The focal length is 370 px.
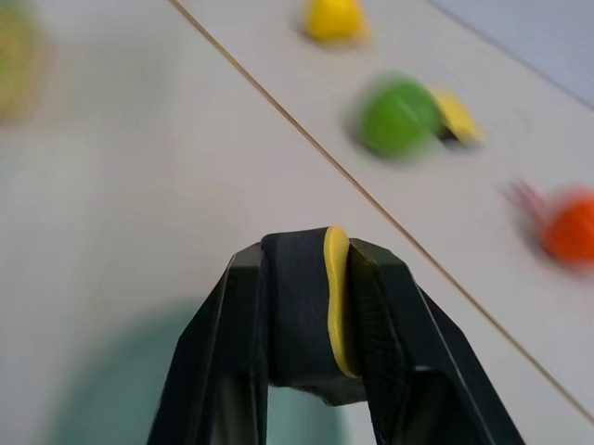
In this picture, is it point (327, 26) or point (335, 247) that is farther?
point (327, 26)

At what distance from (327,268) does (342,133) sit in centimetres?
28.4

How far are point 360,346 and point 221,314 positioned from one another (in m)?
0.031

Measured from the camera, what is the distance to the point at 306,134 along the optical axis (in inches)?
13.53

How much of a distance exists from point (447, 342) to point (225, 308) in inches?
1.55

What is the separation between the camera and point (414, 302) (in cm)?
6.6

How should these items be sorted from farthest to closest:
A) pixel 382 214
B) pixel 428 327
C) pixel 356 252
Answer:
pixel 382 214
pixel 356 252
pixel 428 327

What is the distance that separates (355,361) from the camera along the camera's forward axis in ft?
0.251

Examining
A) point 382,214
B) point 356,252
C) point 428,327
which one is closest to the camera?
point 428,327

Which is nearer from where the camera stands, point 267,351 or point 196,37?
point 267,351

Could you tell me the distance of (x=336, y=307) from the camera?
0.078m

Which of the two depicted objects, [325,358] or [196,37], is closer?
[325,358]

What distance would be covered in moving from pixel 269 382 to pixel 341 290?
0.025m

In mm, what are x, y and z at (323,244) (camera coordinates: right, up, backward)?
(8, -5, -88)

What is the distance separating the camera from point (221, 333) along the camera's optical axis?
6.4 centimetres

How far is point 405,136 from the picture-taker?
0.992 feet

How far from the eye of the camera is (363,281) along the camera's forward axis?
78 mm

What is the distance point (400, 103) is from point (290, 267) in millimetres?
252

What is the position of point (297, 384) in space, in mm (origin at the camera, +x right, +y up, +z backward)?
(1, -35, -78)

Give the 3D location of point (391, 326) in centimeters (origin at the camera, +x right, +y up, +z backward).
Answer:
(1.7, -1.8, -6.3)

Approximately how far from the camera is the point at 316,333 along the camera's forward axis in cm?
7.6

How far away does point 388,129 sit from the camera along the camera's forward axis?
0.303 meters

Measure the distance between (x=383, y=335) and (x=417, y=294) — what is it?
0.010 meters
